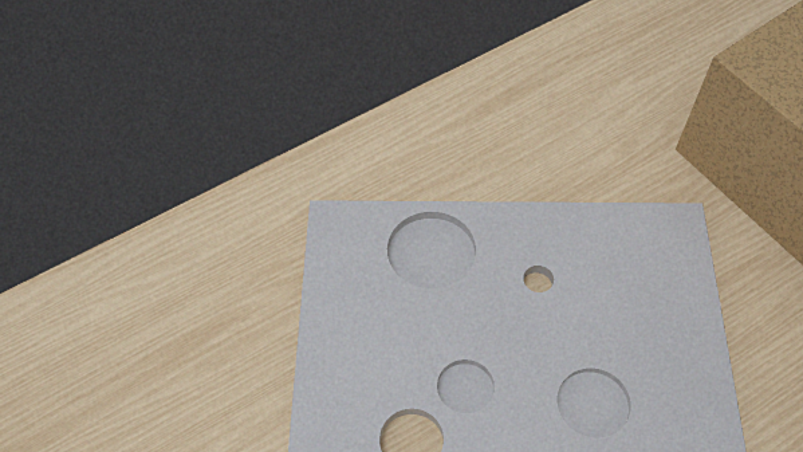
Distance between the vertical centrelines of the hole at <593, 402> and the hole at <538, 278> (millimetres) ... 71
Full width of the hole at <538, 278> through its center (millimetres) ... 16
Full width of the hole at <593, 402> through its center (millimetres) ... 35
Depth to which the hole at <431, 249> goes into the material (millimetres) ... 7
